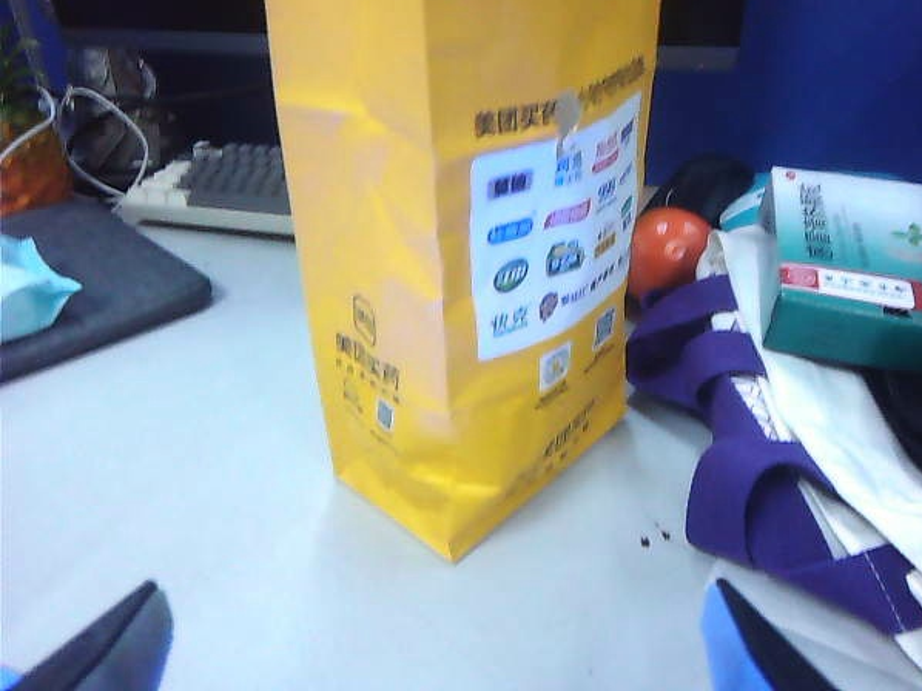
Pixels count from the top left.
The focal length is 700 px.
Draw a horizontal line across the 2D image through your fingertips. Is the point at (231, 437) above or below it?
above
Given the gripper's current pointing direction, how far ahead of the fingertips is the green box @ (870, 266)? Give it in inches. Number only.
10.7
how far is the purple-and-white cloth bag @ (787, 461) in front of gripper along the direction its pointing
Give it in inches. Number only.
6.4
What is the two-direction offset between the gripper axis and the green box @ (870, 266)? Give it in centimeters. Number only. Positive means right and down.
19.7, 8.8
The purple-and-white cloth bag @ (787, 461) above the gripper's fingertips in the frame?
yes
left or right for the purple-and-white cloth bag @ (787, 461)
right
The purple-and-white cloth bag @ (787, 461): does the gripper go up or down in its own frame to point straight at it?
down
